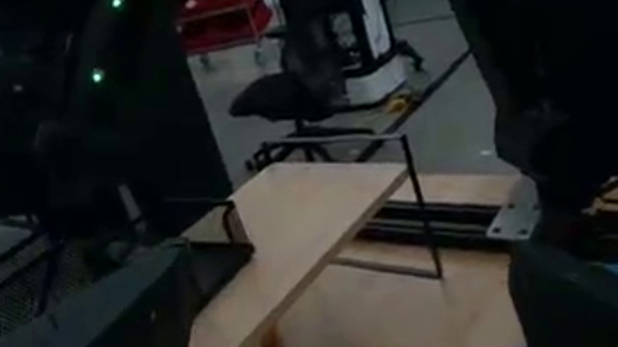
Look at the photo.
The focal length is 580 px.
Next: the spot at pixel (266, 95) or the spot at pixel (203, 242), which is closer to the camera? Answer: the spot at pixel (203, 242)
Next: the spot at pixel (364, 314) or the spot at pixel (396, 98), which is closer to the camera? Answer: the spot at pixel (364, 314)
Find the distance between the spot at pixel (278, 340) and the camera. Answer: roughly 25.8 inches
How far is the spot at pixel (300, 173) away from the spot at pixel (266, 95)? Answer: roughly 83.7 inches
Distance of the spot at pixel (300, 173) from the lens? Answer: roughly 27.1 inches
